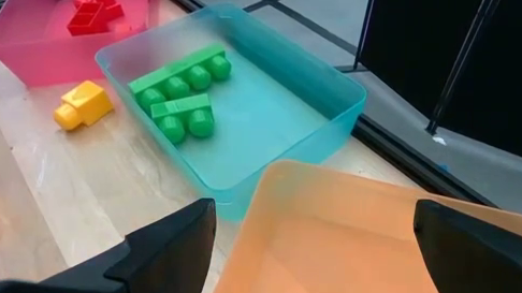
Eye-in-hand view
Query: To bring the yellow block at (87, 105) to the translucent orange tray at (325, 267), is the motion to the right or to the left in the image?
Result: right
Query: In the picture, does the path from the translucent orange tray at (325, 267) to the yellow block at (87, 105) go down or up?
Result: up
